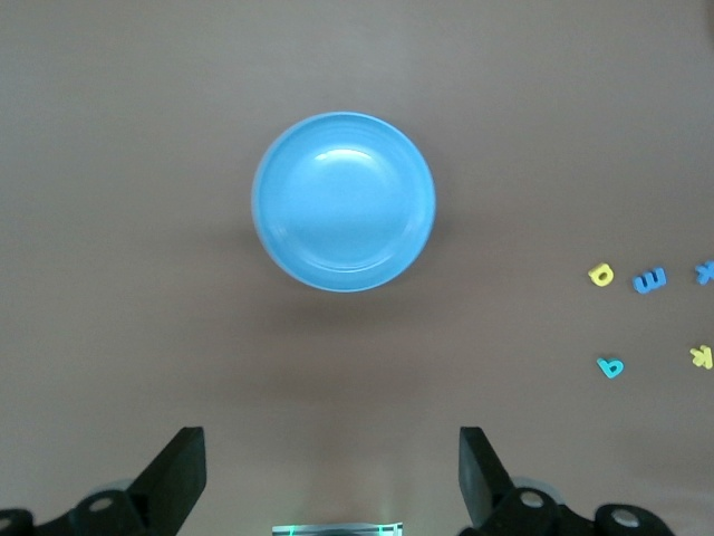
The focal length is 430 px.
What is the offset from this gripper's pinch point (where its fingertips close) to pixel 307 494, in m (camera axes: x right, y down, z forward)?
(-0.066, 0.253, 0.450)

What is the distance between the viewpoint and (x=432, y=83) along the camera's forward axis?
462 mm

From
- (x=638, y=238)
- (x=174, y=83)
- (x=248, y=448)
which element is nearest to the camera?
(x=174, y=83)

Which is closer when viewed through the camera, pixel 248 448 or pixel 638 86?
pixel 638 86

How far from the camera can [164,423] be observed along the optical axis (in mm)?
570

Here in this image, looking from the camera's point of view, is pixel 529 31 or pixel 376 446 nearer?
pixel 529 31

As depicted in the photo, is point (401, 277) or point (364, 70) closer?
point (364, 70)

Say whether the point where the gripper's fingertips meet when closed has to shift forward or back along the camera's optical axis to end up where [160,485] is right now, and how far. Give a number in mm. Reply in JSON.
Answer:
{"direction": "back", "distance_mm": 48}

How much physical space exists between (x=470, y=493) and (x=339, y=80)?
1.403ft

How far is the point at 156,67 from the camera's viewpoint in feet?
1.464

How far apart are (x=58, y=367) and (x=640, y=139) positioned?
75.3 cm

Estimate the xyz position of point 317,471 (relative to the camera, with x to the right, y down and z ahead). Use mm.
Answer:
(-60, 278, 603)

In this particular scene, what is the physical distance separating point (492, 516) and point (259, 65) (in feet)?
1.524

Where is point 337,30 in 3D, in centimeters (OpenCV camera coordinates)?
(-2.4, -25.0, 44.4)

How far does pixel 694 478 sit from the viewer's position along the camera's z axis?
0.636 metres

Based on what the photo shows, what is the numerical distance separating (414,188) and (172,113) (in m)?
0.274

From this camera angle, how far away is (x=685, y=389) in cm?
59.0

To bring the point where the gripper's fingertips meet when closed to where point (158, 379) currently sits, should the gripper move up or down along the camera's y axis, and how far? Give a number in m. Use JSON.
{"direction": "down", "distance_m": 0.074}

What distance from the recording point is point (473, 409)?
0.583 m

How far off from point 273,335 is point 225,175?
199 millimetres

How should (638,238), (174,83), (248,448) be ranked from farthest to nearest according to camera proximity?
(248,448) > (638,238) > (174,83)

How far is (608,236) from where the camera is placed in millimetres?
521

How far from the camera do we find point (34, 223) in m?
0.487

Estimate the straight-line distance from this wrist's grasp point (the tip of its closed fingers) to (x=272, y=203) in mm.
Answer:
355

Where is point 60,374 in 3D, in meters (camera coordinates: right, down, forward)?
(-0.380, 0.129, 0.543)

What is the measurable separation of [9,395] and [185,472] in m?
0.579

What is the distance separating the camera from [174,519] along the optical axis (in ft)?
0.405
